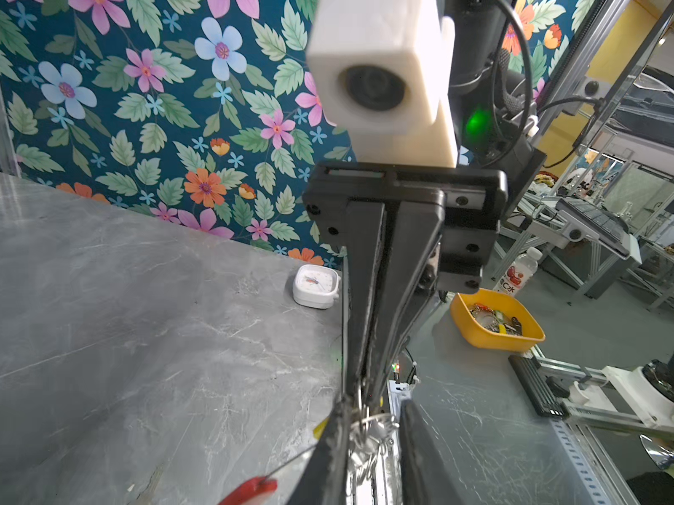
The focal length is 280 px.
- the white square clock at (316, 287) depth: 59.3 cm
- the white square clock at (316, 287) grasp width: 9.6 cm
